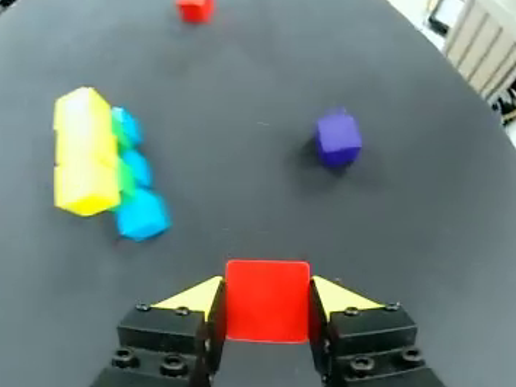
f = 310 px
**In the camera view, does sliding the purple cube near (336,130) toward the yellow cube near (85,186) mean moving it right or left?**
Left

**To put the red cube near (195,2) on the opposite side of the purple cube near (336,130) in the camera's view, should it be moved right or left?**
Right

**If you swept your gaze across the photo from one side edge to the other, which edge, left or right, should you start from to reach the yellow cube near (85,186) as early as possible?**
Left

**If the robot must leave behind whichever item appears nearer the top of the photo, which of the red cube near (195,2) or the purple cube near (336,130) does it take?**
The purple cube

